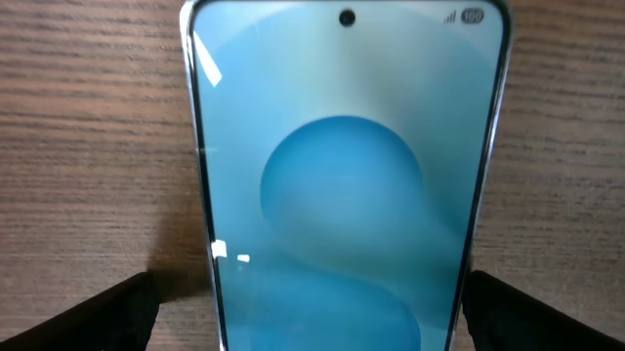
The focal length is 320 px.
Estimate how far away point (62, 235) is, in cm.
9.3
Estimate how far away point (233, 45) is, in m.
0.074
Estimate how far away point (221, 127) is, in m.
0.080
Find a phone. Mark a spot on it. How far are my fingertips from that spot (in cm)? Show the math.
Where the fingertips would meet: pixel (310, 288), depth ≈ 9.5 cm
Phone: pixel (346, 88), depth ≈ 7.7 cm
Forward = object depth - fingertip depth = 7.7 - 9.5 = -1.8 cm
Right of the fingertips ≈ 0.9 cm
Down from the fingertips ≈ -5.5 cm
Total distance = √(forward² + right² + down²) = √((-1.8)² + 0.9² + (-5.5)²) = 5.9 cm
